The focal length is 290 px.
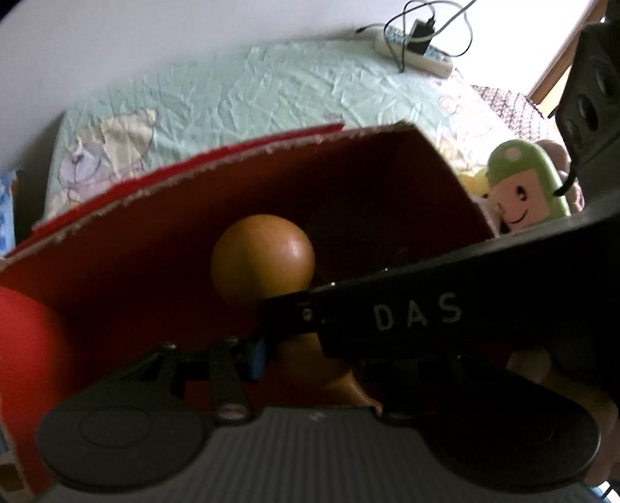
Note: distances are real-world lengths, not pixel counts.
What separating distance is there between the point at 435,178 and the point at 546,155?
0.418 ft

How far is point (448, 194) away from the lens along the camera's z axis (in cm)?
17.0

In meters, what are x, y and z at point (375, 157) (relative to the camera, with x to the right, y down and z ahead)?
(0.041, -0.074, 0.193)

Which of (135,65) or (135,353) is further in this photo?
(135,65)

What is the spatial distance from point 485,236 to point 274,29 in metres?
0.455

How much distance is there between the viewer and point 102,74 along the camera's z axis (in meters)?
0.263

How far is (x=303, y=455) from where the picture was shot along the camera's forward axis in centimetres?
4.8

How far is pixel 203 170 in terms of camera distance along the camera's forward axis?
0.441 feet

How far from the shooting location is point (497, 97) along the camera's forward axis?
26.59 inches

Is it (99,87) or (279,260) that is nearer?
(279,260)

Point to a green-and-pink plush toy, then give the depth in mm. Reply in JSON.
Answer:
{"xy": [522, 189], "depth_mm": 199}

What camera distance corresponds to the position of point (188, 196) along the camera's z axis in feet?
0.480

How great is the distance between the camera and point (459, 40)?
49.2cm

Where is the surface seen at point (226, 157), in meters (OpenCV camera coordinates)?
(-0.048, -0.054, 0.139)

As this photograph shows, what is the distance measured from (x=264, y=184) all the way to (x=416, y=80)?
40.7 cm

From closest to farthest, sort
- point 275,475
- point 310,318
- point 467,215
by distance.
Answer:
point 275,475, point 310,318, point 467,215

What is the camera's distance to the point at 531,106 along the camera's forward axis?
0.726m

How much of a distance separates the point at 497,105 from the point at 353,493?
957 mm
